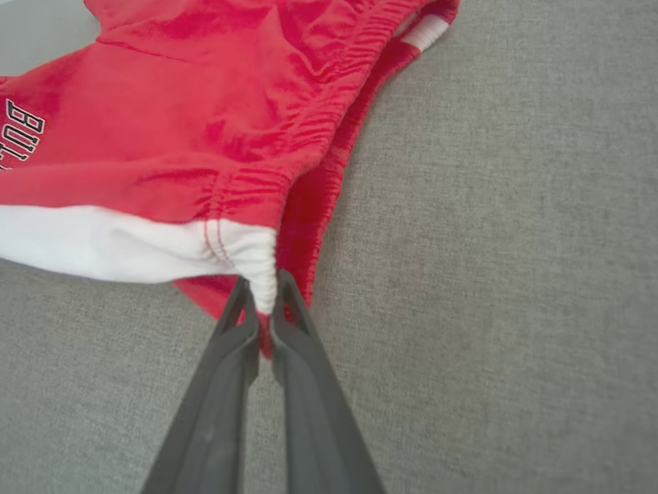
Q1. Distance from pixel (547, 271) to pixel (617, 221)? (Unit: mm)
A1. Somewhere around 31 mm.

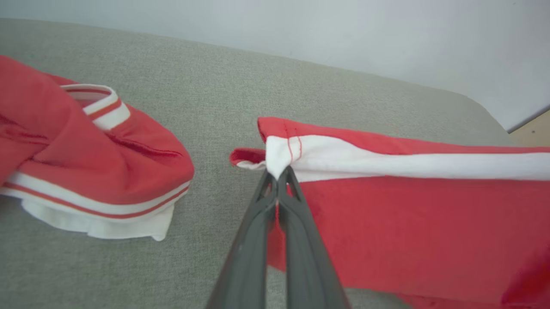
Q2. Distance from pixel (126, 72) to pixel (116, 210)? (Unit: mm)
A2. Somewhere around 164 mm.

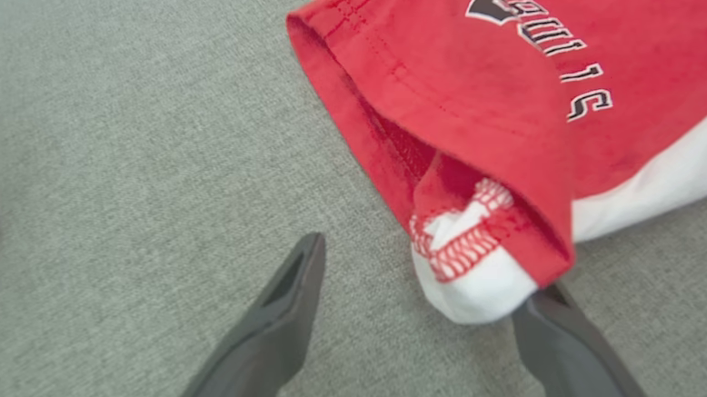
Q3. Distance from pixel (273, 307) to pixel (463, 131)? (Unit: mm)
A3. Somewhere around 57 mm.

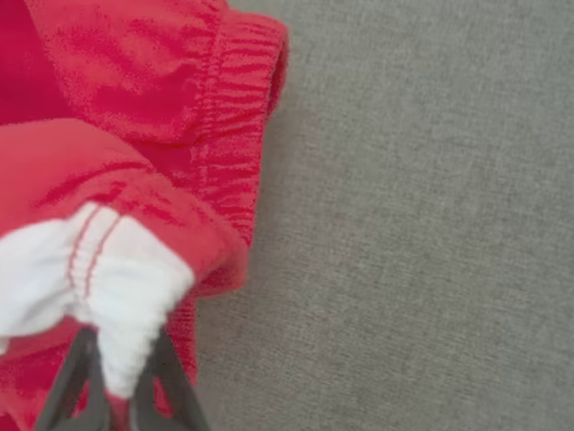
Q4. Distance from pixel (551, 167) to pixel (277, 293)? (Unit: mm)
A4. Somewhere around 87 mm.

